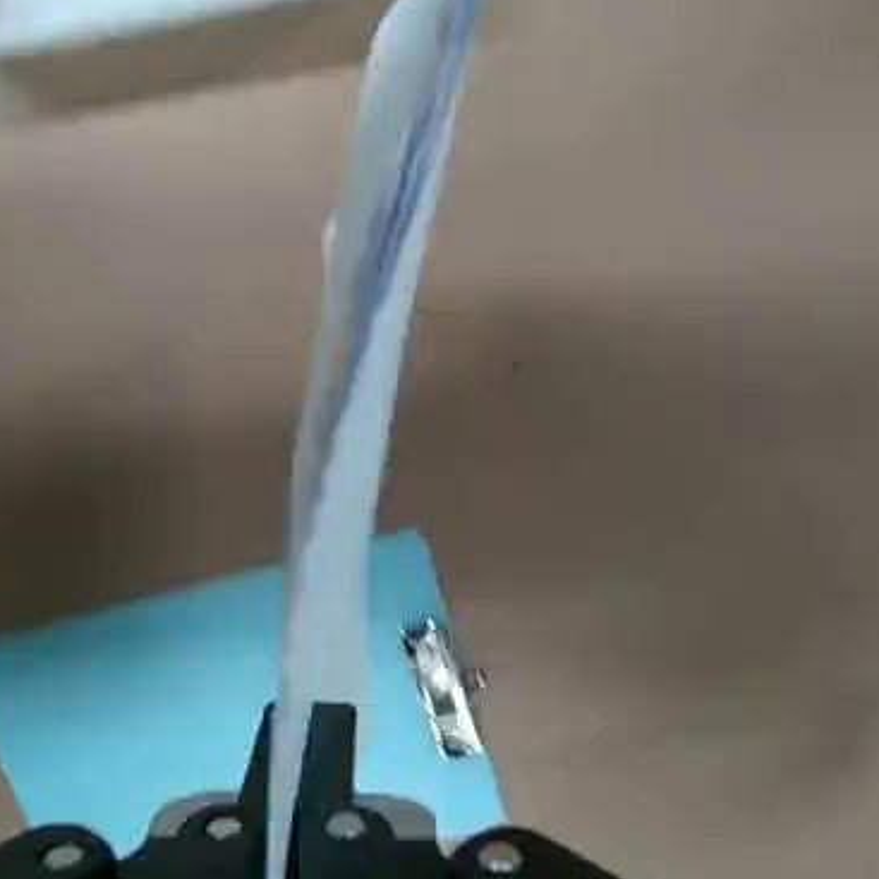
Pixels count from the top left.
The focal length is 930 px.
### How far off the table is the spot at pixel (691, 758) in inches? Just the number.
0.0

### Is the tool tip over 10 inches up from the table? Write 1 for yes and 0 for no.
1

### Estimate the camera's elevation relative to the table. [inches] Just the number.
20.4

